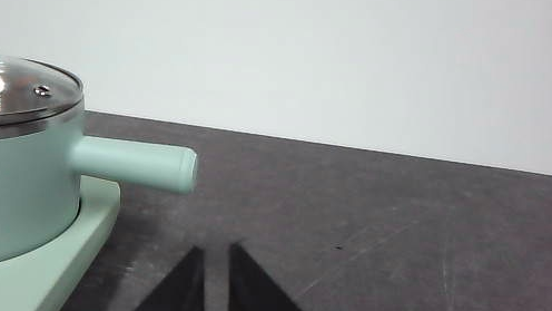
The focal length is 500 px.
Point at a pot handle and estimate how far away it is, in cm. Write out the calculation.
Pixel: (153, 165)
Opposite edges: (72, 151), (196, 172)
Size in the image = √((196 - 72)² + (172 - 151)²) = 126 px
Physical size ≈ 8.2 cm
Distance = focal length × physical size / size in the image = 500 × 8.2 / 126 = 32.5 cm
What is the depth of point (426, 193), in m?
0.607
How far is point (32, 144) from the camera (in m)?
0.297
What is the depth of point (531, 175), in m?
0.703
